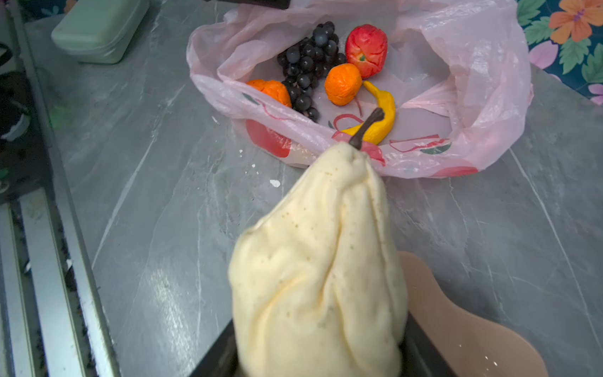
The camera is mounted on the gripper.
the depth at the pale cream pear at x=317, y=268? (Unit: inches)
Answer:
2.6
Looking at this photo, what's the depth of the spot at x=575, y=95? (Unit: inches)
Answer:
14.4
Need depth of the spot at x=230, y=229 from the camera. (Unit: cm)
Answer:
26.8
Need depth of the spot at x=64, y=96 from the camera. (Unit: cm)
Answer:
35.9
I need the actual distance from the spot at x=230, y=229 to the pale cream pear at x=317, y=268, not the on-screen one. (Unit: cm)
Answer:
21.8
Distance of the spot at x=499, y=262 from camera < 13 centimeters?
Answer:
No.
